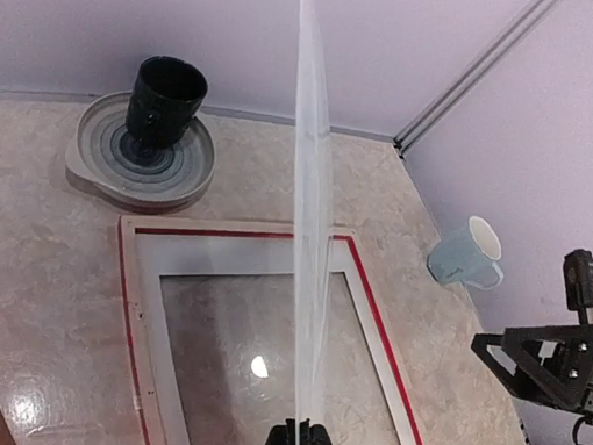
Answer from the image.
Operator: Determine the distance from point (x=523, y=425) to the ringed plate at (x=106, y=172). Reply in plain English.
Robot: Straight-line distance, point (x=523, y=425) to the ringed plate at (x=106, y=172): 830 mm.
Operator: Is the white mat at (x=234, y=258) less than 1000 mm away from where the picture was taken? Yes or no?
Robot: yes
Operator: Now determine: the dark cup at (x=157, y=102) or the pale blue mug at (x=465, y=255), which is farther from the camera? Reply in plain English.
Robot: In terms of distance to the camera, between the dark cup at (x=157, y=102) and the pale blue mug at (x=465, y=255) the larger belongs to the pale blue mug.
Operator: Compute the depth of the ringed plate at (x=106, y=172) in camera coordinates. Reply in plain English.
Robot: The camera is separated from the ringed plate at (x=106, y=172) by 444 mm.
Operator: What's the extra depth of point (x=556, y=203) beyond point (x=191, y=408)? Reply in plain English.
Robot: The difference in camera distance, point (x=556, y=203) minus point (x=191, y=408), is 271 mm.
